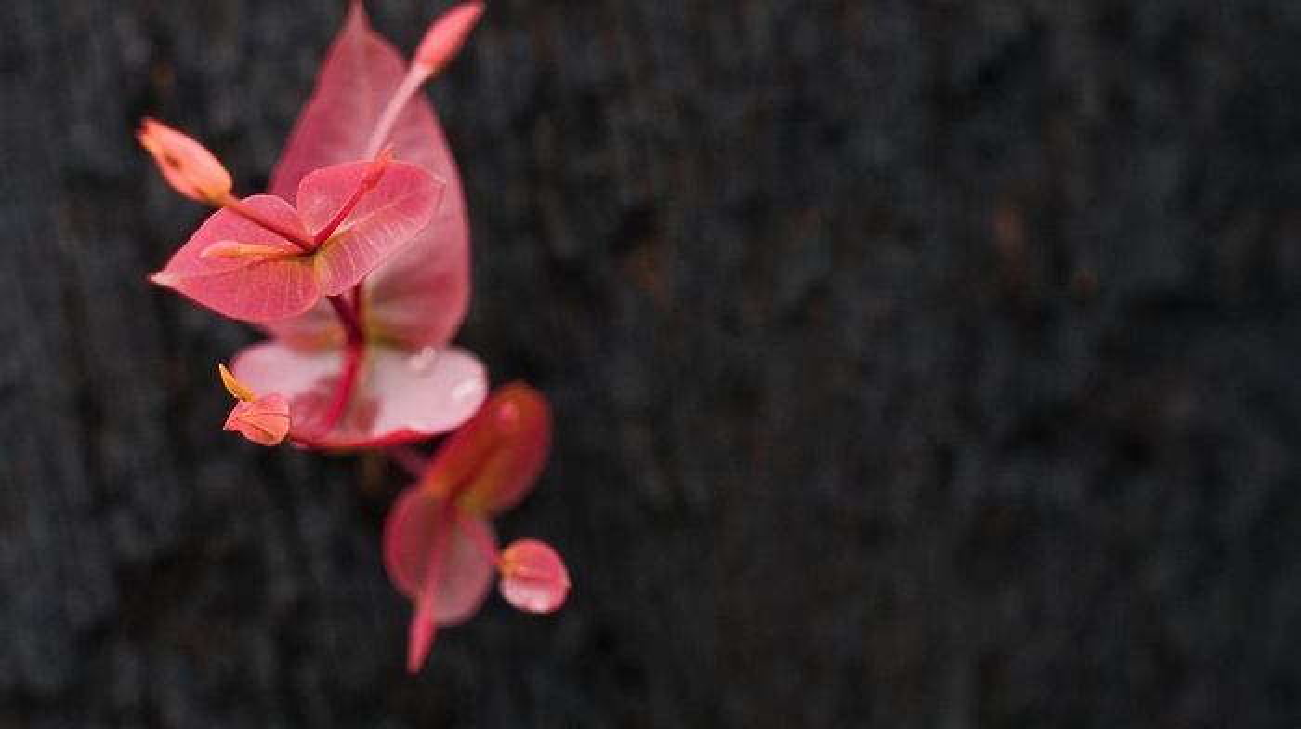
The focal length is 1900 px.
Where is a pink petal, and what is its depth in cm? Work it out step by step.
Location: (376, 397)
Opposite edges: (231, 371), (482, 398)
Size in pixels = √((482 - 231)² + (398 - 371)²) = 252 px
Real size ≈ 3.6 cm
Depth = focal length × real size / size in pixels = 1900 × 3.6 / 252 = 27.1 cm
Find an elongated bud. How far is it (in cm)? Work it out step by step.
Location: (184, 162)
Opposite edges: (140, 123), (225, 196)
Size in pixels = √((225 - 140)² + (196 - 123)²) = 112 px
Real size ≈ 1.3 cm
Depth = focal length × real size / size in pixels = 1900 × 1.3 / 112 = 22.1 cm
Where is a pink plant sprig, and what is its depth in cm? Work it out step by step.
Location: (463, 529)
Opposite edges: (415, 670), (519, 384)
Size in pixels = √((519 - 415)² + (670 - 384)²) = 304 px
Real size ≈ 4.6 cm
Depth = focal length × real size / size in pixels = 1900 × 4.6 / 304 = 28.8 cm
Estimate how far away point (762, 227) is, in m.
0.321
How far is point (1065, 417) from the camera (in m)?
0.336
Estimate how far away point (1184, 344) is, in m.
0.337
